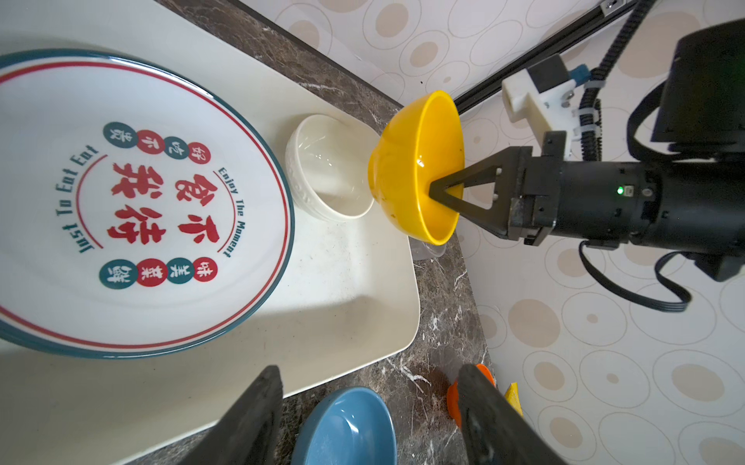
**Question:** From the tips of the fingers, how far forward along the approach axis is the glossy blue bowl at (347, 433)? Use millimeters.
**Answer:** approx. 98 millimeters

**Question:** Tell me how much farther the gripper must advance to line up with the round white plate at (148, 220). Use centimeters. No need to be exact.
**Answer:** approx. 11 centimeters

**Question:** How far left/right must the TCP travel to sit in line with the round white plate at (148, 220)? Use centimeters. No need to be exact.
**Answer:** left: 16 centimeters

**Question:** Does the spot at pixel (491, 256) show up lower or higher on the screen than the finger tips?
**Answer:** higher

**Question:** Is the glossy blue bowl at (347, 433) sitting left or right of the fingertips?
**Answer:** left

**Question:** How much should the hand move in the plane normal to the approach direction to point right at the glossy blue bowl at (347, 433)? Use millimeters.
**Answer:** left: 22 millimeters; down: 216 millimeters

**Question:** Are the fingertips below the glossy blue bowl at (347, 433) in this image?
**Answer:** no

